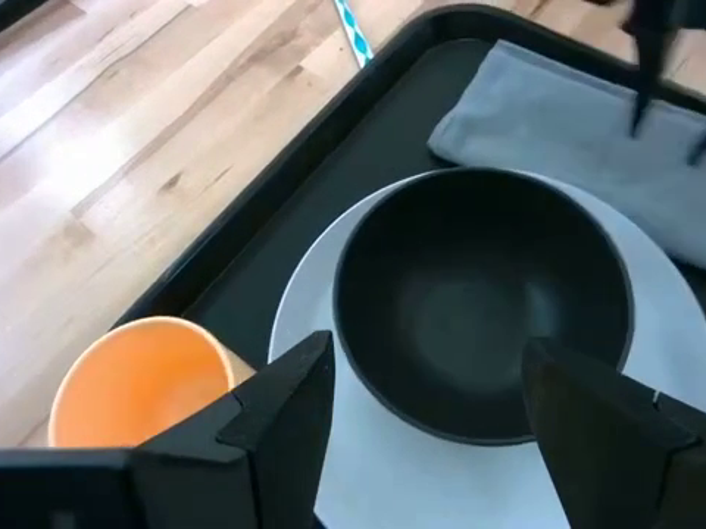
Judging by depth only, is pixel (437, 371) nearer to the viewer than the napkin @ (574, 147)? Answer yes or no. Yes
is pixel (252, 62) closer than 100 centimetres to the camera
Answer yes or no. Yes
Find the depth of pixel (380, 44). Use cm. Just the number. 44.8
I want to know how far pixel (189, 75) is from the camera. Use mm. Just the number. 454
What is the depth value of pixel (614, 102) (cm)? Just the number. 36.7
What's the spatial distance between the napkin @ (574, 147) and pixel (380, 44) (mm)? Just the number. 207
